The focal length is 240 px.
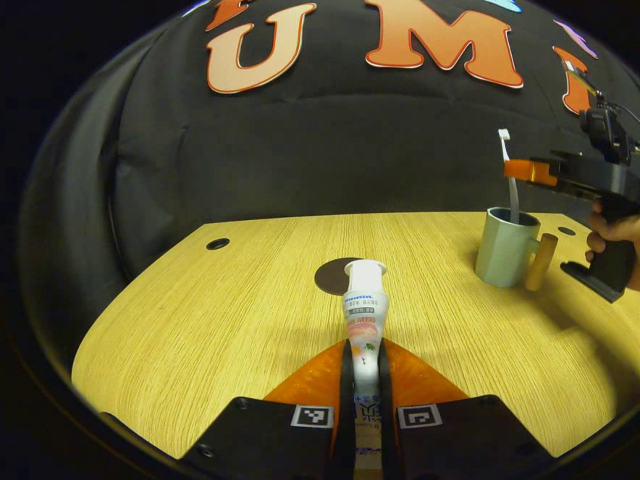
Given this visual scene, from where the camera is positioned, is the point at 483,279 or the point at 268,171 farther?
the point at 268,171

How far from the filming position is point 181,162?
1.741 ft

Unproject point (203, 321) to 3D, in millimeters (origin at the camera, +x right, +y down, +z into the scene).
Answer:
(-164, 119, 270)

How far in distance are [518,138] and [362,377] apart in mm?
650

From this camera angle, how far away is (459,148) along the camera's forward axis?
41.7cm

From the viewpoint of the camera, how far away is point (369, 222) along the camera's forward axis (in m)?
0.51

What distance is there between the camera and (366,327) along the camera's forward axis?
120 millimetres

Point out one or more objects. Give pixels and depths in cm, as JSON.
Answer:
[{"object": "worktop", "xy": [205, 322], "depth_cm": 26.7}, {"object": "toothbrush", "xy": [514, 196], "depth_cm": 21.5}, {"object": "cup", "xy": [502, 247], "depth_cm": 23.0}, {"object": "toothpaste", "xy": [363, 318], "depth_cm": 12.4}]

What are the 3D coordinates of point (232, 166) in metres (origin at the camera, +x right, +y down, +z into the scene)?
(-0.226, -0.206, 0.524)

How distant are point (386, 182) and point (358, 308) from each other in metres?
0.43

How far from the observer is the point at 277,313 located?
0.28 metres

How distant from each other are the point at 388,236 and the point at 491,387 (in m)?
0.35

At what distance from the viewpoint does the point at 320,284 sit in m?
0.32

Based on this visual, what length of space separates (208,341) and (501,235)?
0.40 metres

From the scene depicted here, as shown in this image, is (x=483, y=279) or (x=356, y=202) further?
(x=356, y=202)

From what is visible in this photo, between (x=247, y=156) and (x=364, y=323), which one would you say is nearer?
(x=364, y=323)

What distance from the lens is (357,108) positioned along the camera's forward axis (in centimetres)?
41.4

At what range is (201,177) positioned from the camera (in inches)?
21.59
